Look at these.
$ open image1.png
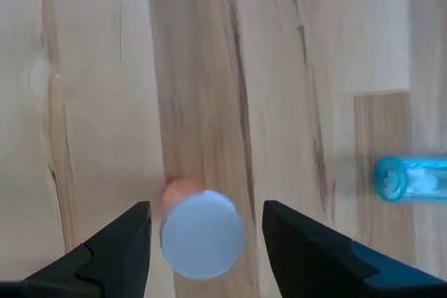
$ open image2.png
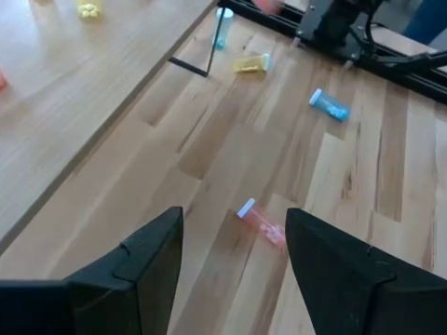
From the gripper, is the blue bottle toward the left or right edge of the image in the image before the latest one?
right
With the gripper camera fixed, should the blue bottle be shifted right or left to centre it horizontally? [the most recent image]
left
